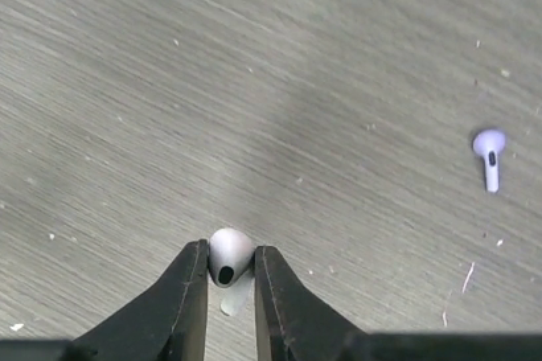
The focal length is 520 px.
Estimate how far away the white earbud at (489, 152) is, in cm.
27.7
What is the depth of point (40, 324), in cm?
30.0
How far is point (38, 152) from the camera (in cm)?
29.6
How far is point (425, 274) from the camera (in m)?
0.283
